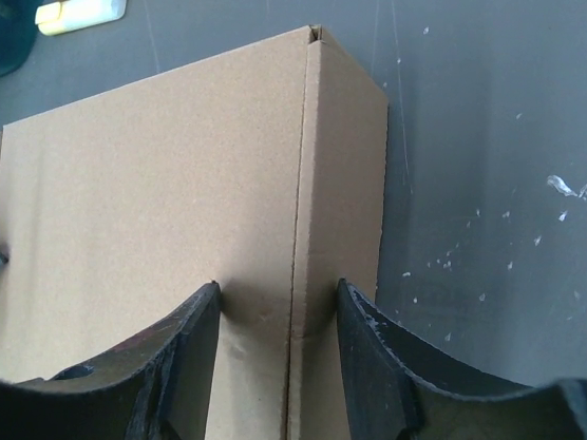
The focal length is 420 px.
**Question:** How far from the camera would you say pixel 129,297 is?
a) 419 mm b) 179 mm c) 274 mm
**Answer:** b

**Question:** Depth comparison between pixel 308,57 and pixel 214,25: which is farther?
a) pixel 214,25 b) pixel 308,57
**Answer:** a

**Question:** Out of pixel 281,191 and pixel 162,261, which is closer in?
a) pixel 281,191 b) pixel 162,261
**Answer:** a

**Question:** Compute the depth of pixel 474,252 in camera coordinates.
a) 162 mm b) 291 mm
**Answer:** a

**Question:** Depth estimate for pixel 310,385, please.
a) 128 mm b) 83 mm
**Answer:** a

**Question:** From pixel 308,57, how far is pixel 281,191?
a) 22 mm b) 92 mm c) 45 mm d) 11 mm
**Answer:** c

